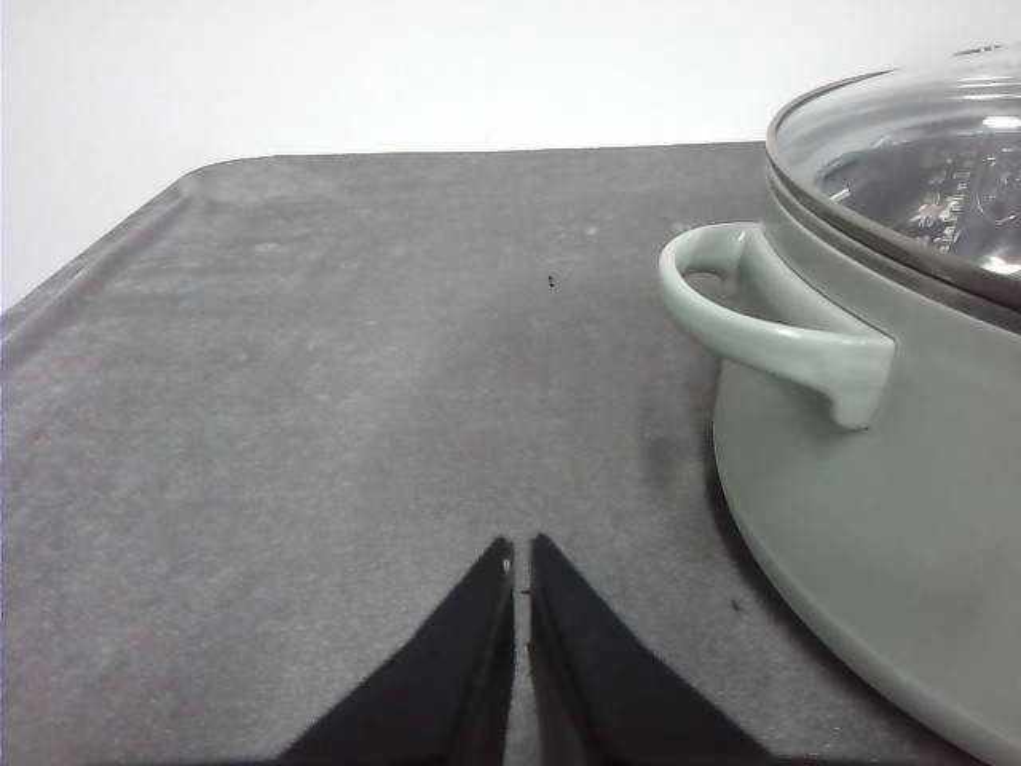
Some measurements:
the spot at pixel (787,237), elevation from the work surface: 13.2 centimetres.
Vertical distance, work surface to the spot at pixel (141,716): 0.0 centimetres.
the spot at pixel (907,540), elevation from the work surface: 7.6 centimetres.
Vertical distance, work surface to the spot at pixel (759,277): 11.8 centimetres.
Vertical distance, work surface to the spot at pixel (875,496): 8.3 centimetres.
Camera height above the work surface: 21.2 centimetres.
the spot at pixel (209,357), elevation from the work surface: 0.0 centimetres.
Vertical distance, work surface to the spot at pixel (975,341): 13.3 centimetres.
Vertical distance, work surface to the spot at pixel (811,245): 13.5 centimetres.
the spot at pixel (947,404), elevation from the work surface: 11.6 centimetres.
